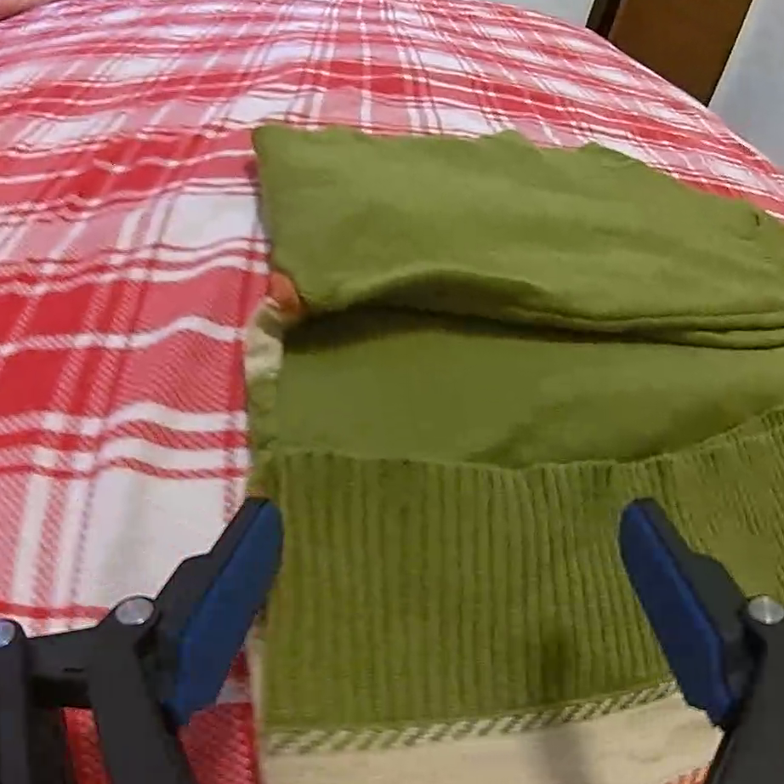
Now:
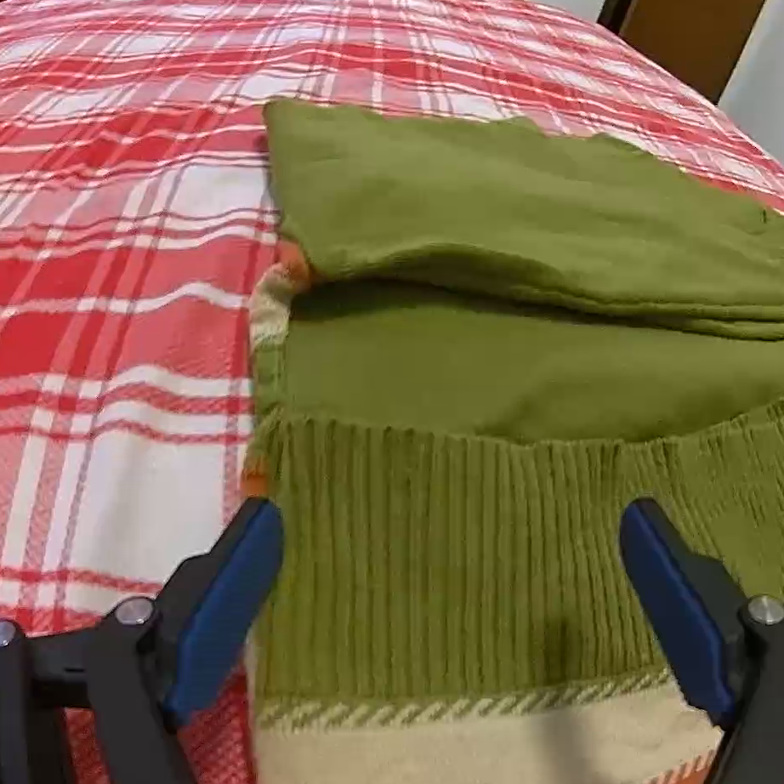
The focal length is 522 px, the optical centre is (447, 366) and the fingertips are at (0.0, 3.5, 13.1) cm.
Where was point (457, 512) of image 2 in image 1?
[452, 538]
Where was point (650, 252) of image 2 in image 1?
[643, 266]
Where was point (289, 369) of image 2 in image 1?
[284, 403]
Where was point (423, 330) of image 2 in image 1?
[417, 357]
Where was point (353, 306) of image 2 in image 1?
[346, 336]
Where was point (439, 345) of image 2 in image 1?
[433, 372]
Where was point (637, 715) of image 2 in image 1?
[635, 729]
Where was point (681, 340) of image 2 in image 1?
[675, 354]
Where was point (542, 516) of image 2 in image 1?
[537, 539]
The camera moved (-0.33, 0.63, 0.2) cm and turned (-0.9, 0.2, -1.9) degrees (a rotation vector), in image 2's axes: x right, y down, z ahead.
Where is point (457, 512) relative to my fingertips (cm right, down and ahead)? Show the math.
Same point in image 1: (452, 538)
Lens distortion: too large to triangulate
Depth by eye ~ 14.3 cm
Right of the camera = (x - centre x) * depth / focal length = (457 - 447) * 14.3 / 522 = 0.3 cm
Down from the camera = (y - centre y) * depth / focal length = (512 - 366) * 14.3 / 522 = 4.0 cm
Offset = (right, down, depth) - fingertips = (0.3, 4.0, 14.3) - (0.0, 3.5, 13.1) = (0.3, 0.5, 1.2) cm
Would the fingertips close on that exact spot? maybe
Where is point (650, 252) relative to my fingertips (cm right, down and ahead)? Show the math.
Same point in image 1: (643, 266)
Lens distortion: too large to triangulate
Depth by eye ~ 25.3 cm
Right of the camera ~ 10.5 cm
Down from the camera ~ -5.9 cm
Offset = (right, down, depth) - fingertips = (10.5, -5.9, 25.3) - (0.0, 3.5, 13.1) = (10.5, -9.4, 12.2) cm
Would the fingertips close on that exact spot? no
